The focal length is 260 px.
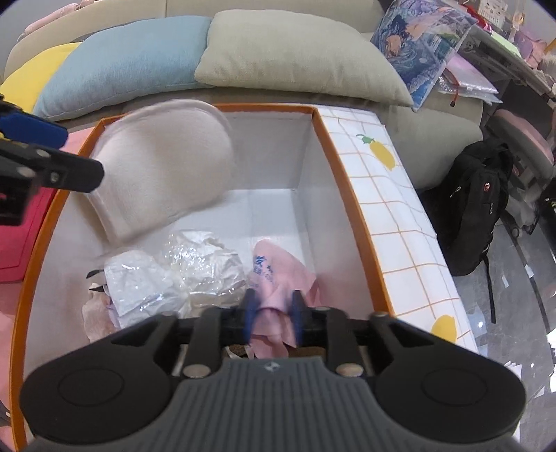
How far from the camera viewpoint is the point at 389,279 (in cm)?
25.8

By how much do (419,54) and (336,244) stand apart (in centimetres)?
64.2

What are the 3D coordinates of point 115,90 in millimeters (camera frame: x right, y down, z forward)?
(-319, -289, 391)

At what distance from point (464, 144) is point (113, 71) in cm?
92.9

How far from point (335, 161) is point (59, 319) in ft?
0.785

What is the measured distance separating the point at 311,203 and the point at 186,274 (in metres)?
0.146

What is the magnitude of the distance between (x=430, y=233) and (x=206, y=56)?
496 millimetres

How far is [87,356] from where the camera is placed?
0.051 m

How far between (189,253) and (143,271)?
0.037 meters

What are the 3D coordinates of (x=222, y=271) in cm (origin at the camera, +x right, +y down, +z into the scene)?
(-3.6, 2.6, 17.7)

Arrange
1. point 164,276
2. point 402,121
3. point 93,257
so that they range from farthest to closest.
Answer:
point 402,121 → point 93,257 → point 164,276

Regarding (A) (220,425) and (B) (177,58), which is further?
(B) (177,58)

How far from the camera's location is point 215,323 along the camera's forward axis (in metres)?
0.081

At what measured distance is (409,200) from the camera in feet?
1.193

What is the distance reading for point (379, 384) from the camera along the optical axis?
0.159 ft

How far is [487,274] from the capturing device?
74.7 cm

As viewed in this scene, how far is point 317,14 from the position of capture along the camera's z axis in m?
0.820

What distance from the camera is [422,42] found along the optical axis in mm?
452

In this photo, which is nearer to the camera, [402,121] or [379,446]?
[379,446]

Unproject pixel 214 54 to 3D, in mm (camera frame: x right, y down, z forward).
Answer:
(-114, -340, 396)

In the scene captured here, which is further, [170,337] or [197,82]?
[197,82]

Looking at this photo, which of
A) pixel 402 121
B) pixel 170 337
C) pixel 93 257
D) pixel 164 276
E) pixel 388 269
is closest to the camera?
pixel 170 337

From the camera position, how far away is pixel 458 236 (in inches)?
23.46
